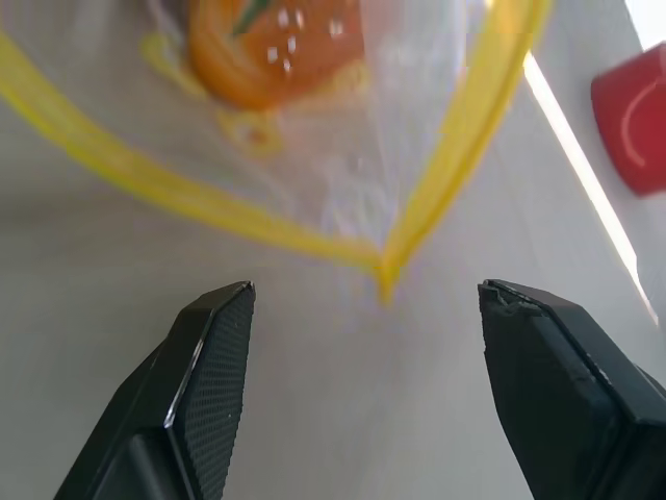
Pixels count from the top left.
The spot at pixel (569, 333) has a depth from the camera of 6.5 centimeters.
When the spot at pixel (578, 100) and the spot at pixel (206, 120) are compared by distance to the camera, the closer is the spot at pixel (206, 120).
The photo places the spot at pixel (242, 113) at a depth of 12.8 centimeters.
